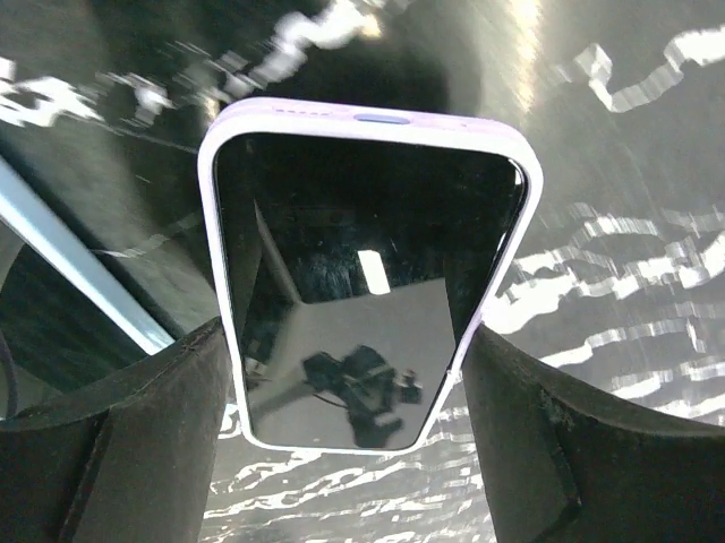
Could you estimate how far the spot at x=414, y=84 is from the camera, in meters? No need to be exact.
About 0.11 m.
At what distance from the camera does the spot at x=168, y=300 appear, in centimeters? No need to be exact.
About 15 cm.
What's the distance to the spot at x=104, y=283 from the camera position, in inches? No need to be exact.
About 5 in.
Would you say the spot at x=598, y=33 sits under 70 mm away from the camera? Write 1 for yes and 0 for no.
0
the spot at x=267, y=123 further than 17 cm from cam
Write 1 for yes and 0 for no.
0
